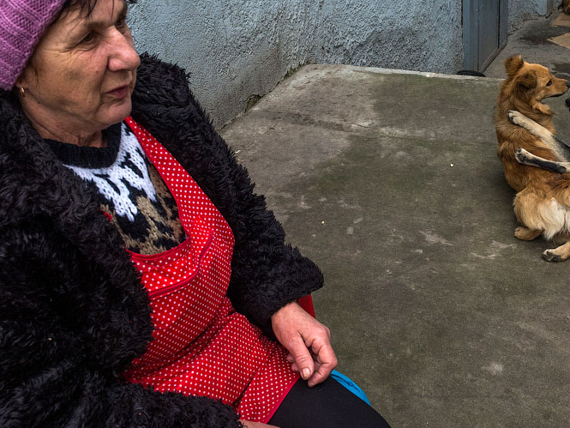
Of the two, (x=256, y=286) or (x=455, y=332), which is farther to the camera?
(x=455, y=332)

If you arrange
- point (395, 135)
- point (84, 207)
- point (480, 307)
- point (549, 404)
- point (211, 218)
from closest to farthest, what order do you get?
point (84, 207) < point (211, 218) < point (549, 404) < point (480, 307) < point (395, 135)

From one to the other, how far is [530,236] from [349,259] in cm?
81

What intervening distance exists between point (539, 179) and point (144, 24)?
2.12 m

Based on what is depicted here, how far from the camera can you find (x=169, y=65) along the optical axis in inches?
70.1

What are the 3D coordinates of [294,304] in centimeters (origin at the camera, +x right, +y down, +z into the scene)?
(2, 23, 176)

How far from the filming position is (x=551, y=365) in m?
2.38

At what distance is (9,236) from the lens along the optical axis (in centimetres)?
121

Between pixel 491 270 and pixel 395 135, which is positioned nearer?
pixel 491 270

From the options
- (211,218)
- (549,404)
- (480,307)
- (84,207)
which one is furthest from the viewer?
(480,307)

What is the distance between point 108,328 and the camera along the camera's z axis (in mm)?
1326

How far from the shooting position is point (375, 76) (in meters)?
4.94

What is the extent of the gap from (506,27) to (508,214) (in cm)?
625

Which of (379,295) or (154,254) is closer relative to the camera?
(154,254)

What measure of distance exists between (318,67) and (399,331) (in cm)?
302

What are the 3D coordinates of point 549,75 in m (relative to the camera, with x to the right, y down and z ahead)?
(1.33, -0.69, 3.40)

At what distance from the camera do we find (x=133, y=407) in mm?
1306

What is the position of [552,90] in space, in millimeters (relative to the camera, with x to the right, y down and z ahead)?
(1340, -619, 3391)

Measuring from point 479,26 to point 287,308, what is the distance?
700 centimetres

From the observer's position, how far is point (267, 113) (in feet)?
14.7

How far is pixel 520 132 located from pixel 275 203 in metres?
1.23

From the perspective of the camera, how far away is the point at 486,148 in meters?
3.84

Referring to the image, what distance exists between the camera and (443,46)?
7.18 m
